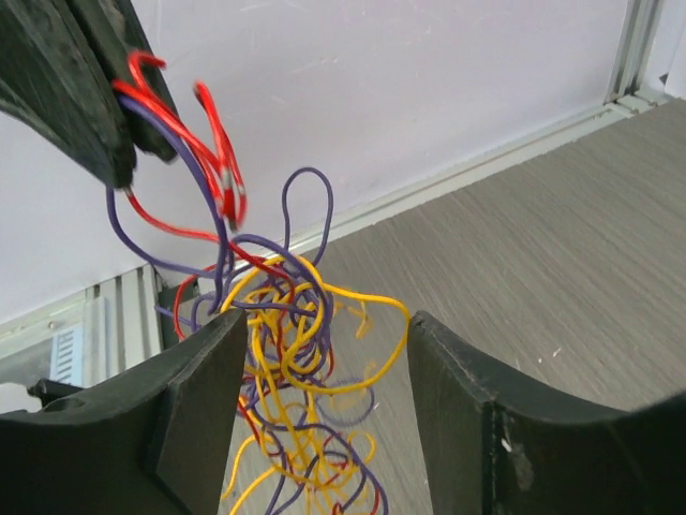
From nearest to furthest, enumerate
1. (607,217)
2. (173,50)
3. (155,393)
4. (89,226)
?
1. (155,393)
2. (173,50)
3. (607,217)
4. (89,226)

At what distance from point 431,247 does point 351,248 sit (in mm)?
94

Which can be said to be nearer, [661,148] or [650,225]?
[650,225]

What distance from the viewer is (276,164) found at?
579 millimetres

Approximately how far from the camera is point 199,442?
0.319ft

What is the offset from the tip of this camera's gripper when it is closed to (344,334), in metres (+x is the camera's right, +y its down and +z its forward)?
(0.008, 0.058, 0.322)

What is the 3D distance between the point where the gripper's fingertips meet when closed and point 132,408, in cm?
8.4

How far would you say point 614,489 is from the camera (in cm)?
4.7

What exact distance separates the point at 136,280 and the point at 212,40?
12.14 inches

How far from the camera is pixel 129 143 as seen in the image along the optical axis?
8.6 cm

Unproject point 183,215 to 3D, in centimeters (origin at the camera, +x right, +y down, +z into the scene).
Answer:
(-20.1, -5.3, 58.0)

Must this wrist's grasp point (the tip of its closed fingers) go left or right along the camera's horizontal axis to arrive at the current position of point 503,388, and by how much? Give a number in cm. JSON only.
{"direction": "right", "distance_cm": 3.5}

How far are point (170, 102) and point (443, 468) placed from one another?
96mm

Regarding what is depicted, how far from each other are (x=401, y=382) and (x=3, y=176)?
1.494ft

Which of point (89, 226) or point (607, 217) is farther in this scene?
point (89, 226)

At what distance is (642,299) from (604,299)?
0.105 feet

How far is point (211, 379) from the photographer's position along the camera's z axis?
106 millimetres

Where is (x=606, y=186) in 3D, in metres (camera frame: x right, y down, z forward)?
(0.302, -0.082, 0.536)

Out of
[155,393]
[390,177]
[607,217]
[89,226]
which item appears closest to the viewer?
[155,393]

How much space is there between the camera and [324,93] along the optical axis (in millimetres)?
544

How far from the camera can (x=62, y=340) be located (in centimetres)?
54.0

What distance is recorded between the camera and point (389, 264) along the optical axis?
1.714 feet

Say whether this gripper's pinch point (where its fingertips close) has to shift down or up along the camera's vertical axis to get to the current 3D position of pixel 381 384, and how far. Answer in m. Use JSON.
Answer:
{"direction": "down", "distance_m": 0.097}

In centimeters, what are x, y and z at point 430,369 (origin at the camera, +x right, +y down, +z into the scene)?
(2.1, 2.8, 11.4)

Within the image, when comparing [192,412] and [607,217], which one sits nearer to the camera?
[192,412]

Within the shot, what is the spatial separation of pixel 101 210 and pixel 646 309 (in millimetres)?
579

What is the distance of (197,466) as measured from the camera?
9.5cm
